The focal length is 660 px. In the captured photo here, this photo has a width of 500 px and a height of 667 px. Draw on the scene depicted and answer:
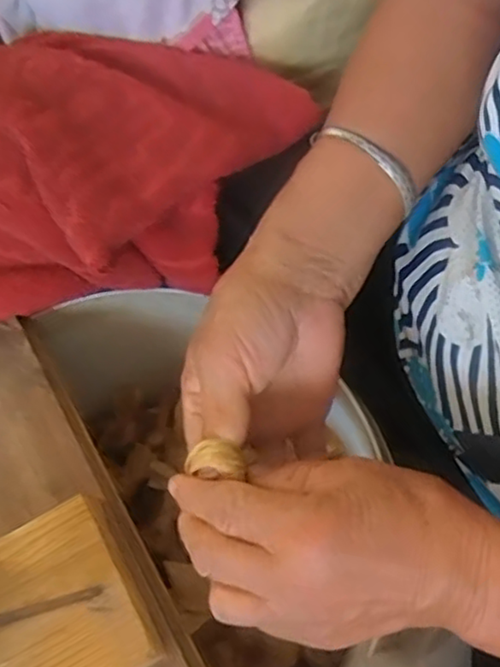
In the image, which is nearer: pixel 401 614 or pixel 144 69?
pixel 401 614

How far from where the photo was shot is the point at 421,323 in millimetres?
345

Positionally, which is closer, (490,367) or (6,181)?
(490,367)

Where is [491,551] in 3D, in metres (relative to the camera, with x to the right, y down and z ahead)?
(0.098, 0.088, 0.258)

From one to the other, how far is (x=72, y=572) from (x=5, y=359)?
0.139m

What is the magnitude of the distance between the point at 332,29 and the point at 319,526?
322mm

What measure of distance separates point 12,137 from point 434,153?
0.227m

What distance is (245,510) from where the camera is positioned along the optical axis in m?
0.282

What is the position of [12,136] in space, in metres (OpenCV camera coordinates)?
(-0.128, -0.107, 0.372)

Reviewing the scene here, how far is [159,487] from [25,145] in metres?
0.249

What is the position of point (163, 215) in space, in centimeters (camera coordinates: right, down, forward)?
(-4.8, -6.7, 38.4)

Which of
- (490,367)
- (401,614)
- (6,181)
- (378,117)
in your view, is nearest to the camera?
(401,614)

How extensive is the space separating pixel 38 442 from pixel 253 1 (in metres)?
0.288

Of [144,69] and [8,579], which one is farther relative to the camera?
[144,69]

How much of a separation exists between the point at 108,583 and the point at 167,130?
24.6 centimetres

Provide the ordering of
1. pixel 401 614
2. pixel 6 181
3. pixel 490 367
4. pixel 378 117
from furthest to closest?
pixel 6 181, pixel 378 117, pixel 490 367, pixel 401 614

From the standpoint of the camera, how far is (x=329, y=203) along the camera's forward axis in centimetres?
32.0

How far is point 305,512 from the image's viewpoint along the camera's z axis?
270mm

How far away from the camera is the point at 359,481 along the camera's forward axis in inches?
11.04

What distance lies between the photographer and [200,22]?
15.88 inches

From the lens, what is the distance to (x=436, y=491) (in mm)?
271

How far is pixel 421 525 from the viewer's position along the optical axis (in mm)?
261

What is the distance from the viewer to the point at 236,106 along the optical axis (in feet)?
1.328
